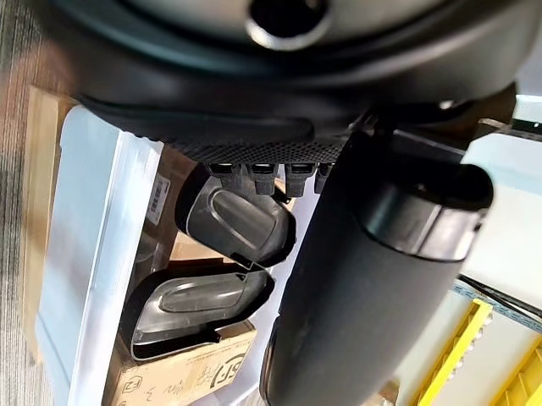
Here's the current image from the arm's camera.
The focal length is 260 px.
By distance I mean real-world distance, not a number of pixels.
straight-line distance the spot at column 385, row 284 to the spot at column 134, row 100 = 6.5 centimetres
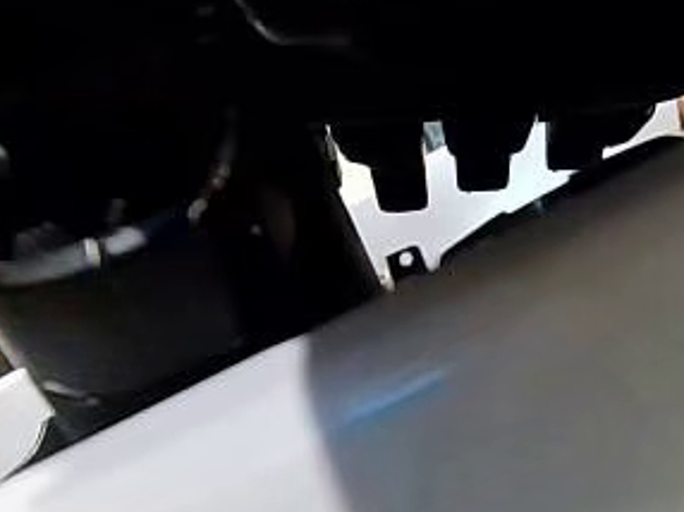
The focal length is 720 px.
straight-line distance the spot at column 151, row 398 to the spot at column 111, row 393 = 0.4 centimetres
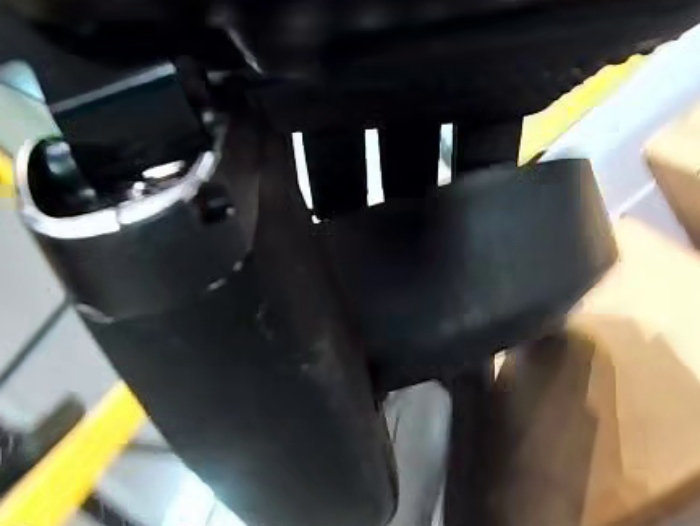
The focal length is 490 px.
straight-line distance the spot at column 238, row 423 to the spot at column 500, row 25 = 5.8 centimetres
